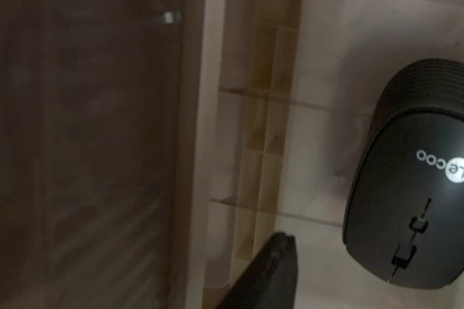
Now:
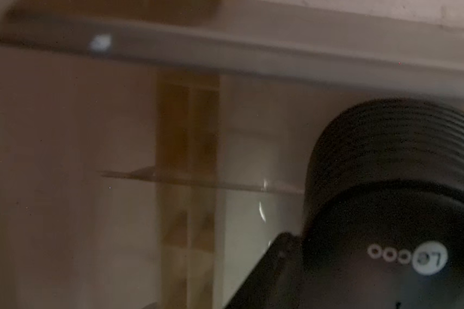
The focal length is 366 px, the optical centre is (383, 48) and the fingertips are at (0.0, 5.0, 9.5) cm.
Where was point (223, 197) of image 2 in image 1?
[292, 116]
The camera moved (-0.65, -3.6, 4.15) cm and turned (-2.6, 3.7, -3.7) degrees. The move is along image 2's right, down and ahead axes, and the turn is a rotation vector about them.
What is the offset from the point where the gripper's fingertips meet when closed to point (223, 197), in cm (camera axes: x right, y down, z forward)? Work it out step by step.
Match in image 1: (292, 116)
Lens distortion: small
Without the rotation = (292, 116) rotated by (2.6, -3.7, 3.7) degrees = (263, 93)
Parallax in y = 93 − 197 = -104 px
Pixels from centre = 93 − 48 = 45 px
Depth = (focal length × move down − pixels from centre × move ahead) / parallax = (366 × (-3.6) − 45 × 4.15) / (-104) = (-1317.6 − 186.75) / (-104) = -1504.35 / (-104) = 14.5 cm
Right of the camera ≈ -6.3 cm
Down from the camera ≈ 5.5 cm
Offset = (right, down, depth) − fingertips = (-6.3, 5.5, 14.5) − (0.0, 5.0, 9.5) = (-6.3, 0.5, 5.0) cm
Is that point where the fingertips would close? no
